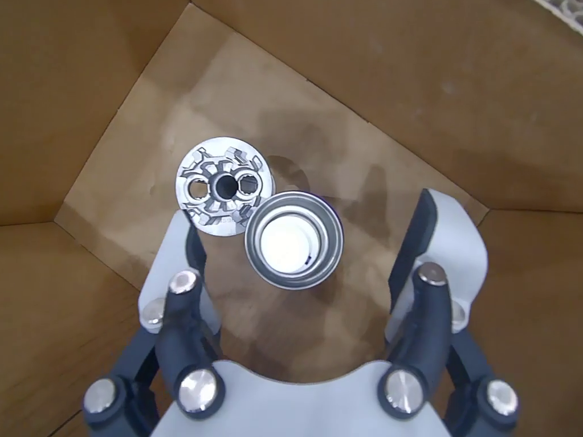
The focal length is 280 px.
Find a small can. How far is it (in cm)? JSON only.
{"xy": [293, 237], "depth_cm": 11.2}
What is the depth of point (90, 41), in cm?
16.9
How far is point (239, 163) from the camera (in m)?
0.159
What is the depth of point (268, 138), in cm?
21.2
